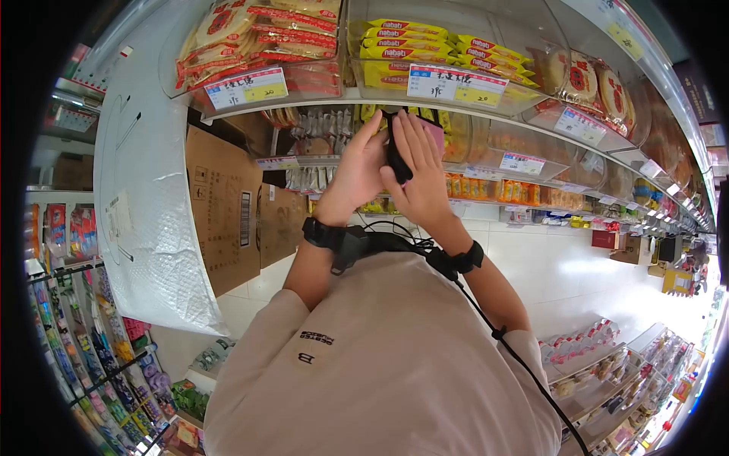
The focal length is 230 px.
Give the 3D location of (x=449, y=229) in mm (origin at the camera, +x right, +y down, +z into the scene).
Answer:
(109, -6, 363)

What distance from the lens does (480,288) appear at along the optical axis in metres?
0.36

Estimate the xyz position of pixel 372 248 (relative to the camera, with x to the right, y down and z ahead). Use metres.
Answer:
(-0.021, 0.035, 0.552)

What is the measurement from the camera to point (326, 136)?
2.247 feet

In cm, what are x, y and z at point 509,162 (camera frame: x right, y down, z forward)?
(24.7, -13.6, 38.3)

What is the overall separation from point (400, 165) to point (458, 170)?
31.8 cm

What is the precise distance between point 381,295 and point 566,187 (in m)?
0.59

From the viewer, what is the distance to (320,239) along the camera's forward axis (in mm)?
327

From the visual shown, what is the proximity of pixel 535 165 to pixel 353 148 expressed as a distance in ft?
1.19

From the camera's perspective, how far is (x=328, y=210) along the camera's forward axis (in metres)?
0.32

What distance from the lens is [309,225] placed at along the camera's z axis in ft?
1.04

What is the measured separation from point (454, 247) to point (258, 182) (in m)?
0.50

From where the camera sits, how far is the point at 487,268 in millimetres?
355

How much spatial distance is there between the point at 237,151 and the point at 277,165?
0.10 meters

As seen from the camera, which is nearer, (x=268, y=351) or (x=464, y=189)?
(x=268, y=351)

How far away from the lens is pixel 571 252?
153.4 cm

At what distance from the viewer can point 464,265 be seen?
0.37m

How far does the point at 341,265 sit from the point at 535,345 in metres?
0.34

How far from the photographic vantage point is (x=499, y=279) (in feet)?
1.16
